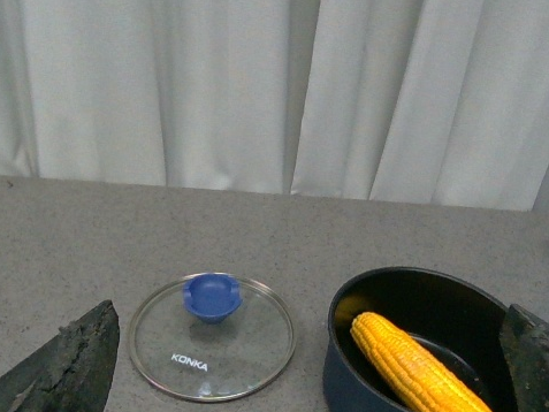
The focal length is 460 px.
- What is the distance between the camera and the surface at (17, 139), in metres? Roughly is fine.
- Approx. 0.71 metres
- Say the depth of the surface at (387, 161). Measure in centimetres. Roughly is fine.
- Approx. 70 centimetres
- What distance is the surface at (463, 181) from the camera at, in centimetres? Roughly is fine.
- Approx. 72 centimetres
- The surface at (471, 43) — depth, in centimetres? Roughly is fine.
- Approx. 61 centimetres
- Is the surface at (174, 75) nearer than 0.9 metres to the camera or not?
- Yes
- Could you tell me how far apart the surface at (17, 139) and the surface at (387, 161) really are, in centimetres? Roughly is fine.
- Approx. 57 centimetres
